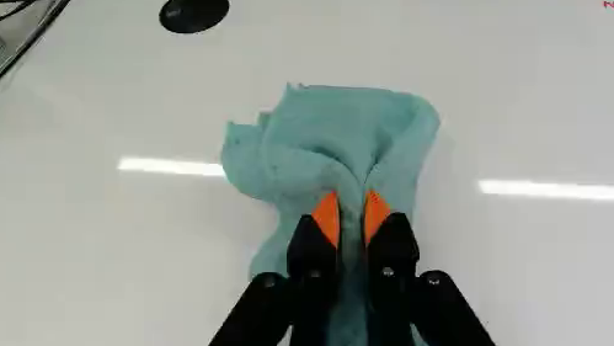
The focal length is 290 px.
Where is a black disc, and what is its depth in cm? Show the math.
Position in the image: (195, 11)
Edge pixels: (161, 19), (227, 2)
Span in pixels = √((227 − 161)² + (19 − 2)²) = 68 px
Real span ≈ 8.7 cm
Distance = focal length × real span / span in pixels = 290 × 8.7 / 68 = 37.1 cm
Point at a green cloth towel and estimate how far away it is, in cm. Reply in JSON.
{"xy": [347, 140], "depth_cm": 21.7}
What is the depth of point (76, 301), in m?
0.222
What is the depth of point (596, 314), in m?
0.214
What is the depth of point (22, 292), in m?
0.225
